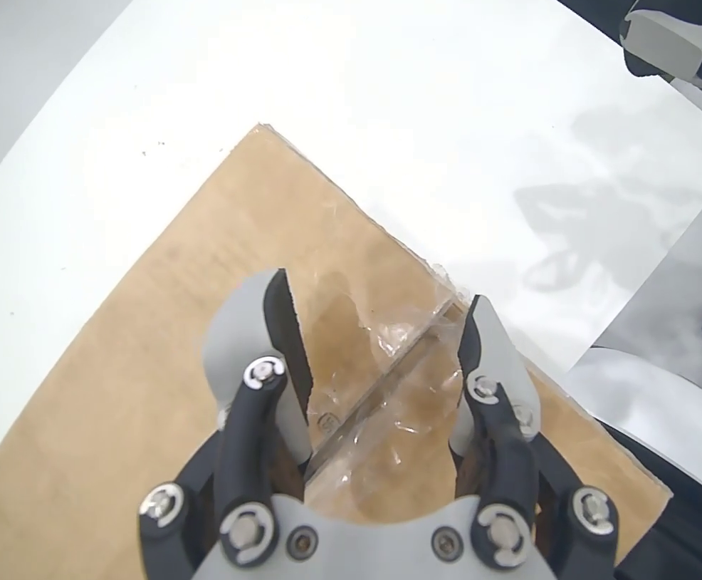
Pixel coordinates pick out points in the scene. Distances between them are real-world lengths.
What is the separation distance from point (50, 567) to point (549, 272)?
38.9 centimetres

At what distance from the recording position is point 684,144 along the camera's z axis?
0.279 m

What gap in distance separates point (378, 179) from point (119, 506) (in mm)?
298

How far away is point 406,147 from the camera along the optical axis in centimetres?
32.3

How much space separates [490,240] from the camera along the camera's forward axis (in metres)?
0.304

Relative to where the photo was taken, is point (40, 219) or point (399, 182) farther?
point (40, 219)

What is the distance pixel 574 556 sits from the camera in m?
0.058

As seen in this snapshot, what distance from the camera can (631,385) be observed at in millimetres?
515

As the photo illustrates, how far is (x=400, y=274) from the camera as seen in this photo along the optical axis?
0.145m

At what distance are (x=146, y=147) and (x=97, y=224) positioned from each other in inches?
3.70

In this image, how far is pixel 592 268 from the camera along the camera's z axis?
0.286 metres

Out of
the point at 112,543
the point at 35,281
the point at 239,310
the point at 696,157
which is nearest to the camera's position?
the point at 239,310

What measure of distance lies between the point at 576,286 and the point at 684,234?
0.895 metres

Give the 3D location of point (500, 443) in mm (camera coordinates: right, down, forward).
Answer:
(34, 35, 73)

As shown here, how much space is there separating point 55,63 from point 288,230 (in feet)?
1.972

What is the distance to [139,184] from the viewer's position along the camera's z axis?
359 mm

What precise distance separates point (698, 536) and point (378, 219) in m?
0.743

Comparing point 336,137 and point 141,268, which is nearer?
point 141,268

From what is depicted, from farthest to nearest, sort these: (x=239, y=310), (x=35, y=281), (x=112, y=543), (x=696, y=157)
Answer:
(x=35, y=281) → (x=696, y=157) → (x=112, y=543) → (x=239, y=310)

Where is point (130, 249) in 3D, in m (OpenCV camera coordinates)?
(-0.222, -0.041, 0.353)

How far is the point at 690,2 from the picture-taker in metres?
0.144

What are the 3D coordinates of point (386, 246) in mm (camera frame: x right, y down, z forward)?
(15, -19, 147)
